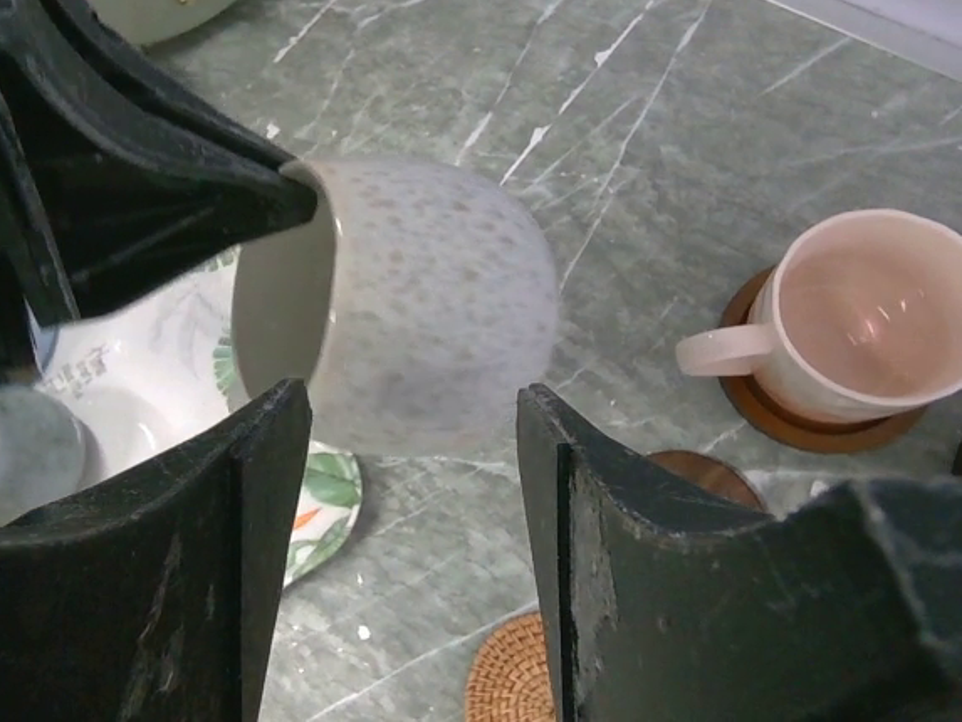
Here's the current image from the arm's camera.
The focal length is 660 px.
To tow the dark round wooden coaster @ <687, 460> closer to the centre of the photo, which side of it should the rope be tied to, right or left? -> left
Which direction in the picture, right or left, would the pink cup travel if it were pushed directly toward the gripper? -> left
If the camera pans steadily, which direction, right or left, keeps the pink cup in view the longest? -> right
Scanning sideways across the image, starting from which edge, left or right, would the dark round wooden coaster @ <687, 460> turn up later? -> left
